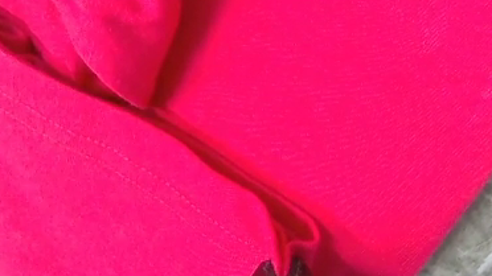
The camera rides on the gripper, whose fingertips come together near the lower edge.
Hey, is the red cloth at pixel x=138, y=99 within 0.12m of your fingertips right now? Yes
